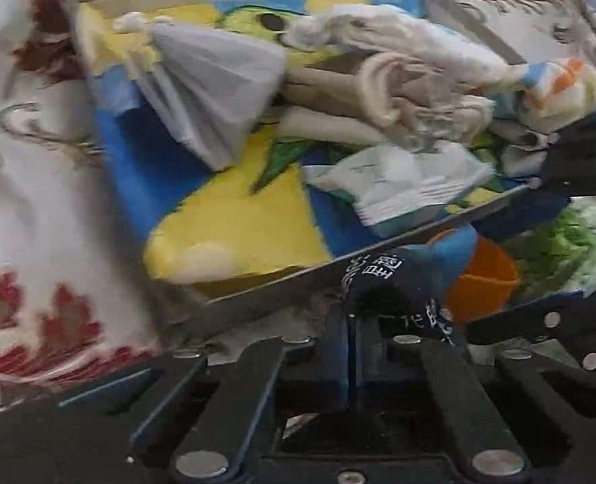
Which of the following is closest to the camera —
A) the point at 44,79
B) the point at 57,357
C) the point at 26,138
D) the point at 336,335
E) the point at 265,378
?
the point at 265,378

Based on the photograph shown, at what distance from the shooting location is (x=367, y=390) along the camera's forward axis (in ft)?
0.314

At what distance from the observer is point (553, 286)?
9.19 inches

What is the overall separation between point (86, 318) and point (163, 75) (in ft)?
0.434

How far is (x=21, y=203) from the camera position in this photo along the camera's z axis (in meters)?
0.203

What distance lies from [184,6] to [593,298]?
32.7cm

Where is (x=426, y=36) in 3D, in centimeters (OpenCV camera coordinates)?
(6.9, -11.2, 25.3)

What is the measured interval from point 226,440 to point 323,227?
20.1cm

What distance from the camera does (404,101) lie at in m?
0.234

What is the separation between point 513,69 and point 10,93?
0.329 m

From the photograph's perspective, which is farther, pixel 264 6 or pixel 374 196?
pixel 264 6

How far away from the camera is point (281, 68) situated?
0.888ft

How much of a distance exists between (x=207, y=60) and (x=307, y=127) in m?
0.069

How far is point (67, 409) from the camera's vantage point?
72 millimetres

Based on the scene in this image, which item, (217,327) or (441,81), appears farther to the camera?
(441,81)

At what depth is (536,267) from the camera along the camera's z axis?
253mm

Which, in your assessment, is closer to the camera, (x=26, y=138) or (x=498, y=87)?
(x=26, y=138)

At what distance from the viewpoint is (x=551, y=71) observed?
307 mm

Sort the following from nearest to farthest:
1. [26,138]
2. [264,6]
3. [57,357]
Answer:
1. [57,357]
2. [26,138]
3. [264,6]

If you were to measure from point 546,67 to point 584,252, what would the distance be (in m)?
0.141

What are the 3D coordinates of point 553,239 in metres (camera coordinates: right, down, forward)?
(0.138, 0.001, 0.251)

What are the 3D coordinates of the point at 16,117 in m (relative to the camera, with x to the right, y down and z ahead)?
(-0.157, -0.064, 0.242)

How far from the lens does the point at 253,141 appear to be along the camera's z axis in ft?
0.942
